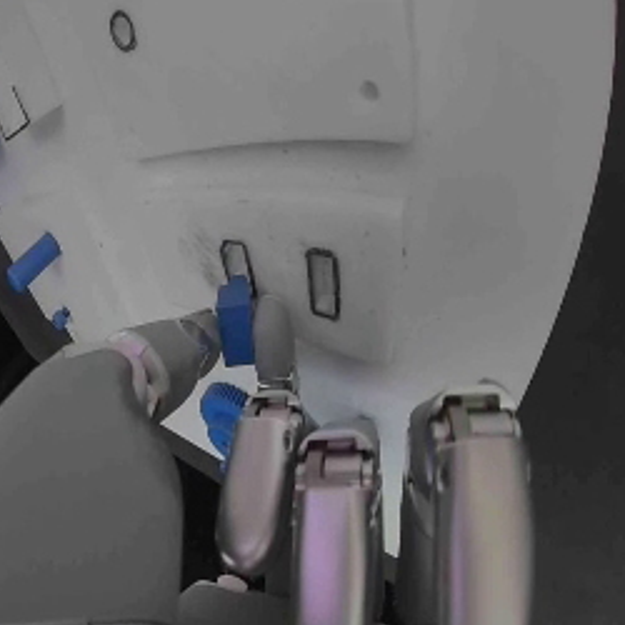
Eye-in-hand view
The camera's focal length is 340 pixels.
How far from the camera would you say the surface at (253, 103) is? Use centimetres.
9.6
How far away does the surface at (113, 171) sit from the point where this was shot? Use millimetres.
144
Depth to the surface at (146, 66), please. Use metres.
0.099
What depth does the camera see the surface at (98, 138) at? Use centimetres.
13.6
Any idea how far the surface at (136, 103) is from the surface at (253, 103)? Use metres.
0.050
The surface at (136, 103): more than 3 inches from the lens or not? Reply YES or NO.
YES
